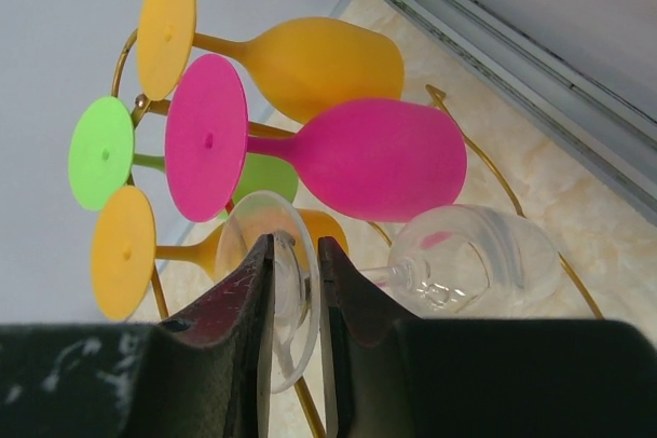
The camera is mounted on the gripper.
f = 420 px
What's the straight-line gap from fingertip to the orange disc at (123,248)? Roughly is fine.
14 cm

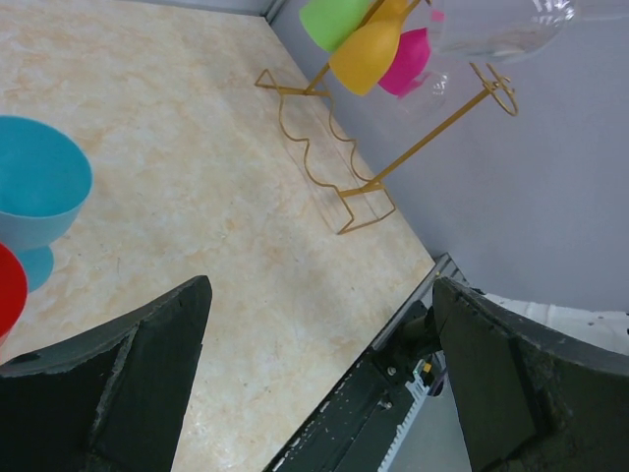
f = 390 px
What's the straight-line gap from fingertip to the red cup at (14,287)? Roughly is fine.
21 cm

